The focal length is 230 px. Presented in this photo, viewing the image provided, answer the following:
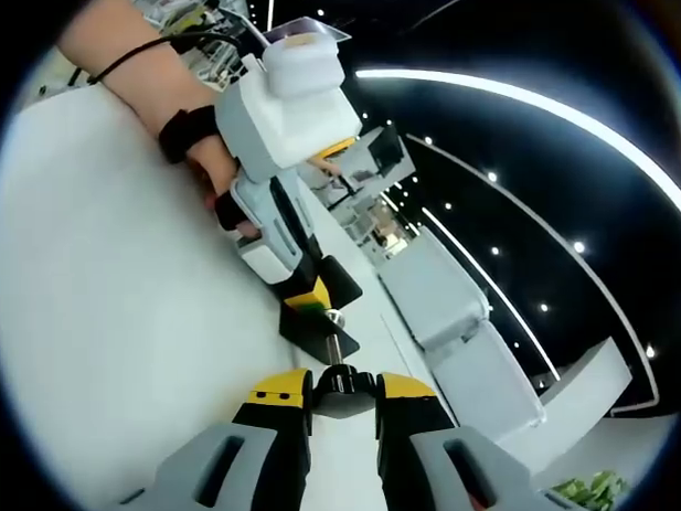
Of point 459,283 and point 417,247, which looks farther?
point 417,247

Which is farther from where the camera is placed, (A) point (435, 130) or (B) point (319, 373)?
(A) point (435, 130)

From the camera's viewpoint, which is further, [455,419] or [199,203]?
[455,419]

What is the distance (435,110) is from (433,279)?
11.905ft

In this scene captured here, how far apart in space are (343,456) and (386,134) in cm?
221.5

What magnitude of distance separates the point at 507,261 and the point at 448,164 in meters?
2.179

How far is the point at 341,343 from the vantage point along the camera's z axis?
0.492 feet

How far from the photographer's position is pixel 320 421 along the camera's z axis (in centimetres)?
11.6

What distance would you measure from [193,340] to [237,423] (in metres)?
0.042

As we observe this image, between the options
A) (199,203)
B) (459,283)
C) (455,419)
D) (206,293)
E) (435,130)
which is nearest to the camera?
(206,293)

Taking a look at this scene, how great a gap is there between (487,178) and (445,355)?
327.7cm

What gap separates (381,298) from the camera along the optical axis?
0.665 m

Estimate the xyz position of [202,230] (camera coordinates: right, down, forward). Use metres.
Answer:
(-0.090, -0.017, 0.132)

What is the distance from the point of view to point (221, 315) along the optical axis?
107 mm

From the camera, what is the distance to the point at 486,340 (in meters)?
0.566

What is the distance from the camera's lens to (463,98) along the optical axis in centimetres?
236.8

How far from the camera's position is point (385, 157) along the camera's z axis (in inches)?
81.13

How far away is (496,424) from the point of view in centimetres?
41.6

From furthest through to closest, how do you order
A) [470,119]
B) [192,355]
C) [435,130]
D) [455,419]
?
[435,130] > [470,119] > [455,419] > [192,355]

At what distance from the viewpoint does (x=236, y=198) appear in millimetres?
111

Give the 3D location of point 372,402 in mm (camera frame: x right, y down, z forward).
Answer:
(17, 78, 105)

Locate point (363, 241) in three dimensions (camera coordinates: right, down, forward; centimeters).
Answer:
(33.9, -21.1, 339.5)

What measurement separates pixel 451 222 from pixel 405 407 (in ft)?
17.576
